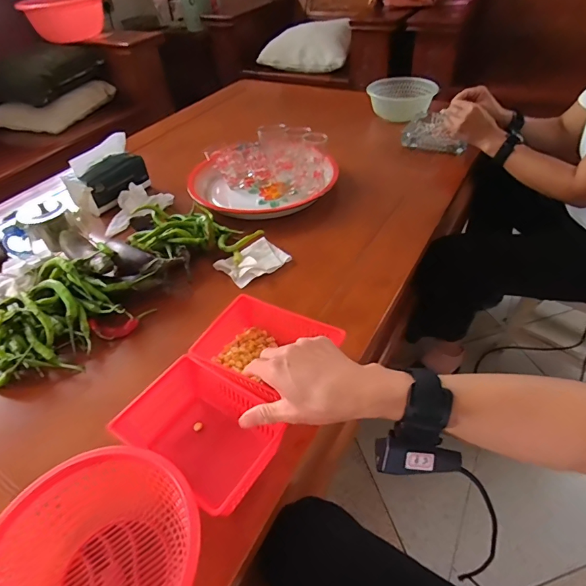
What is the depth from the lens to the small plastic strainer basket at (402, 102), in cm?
111.6
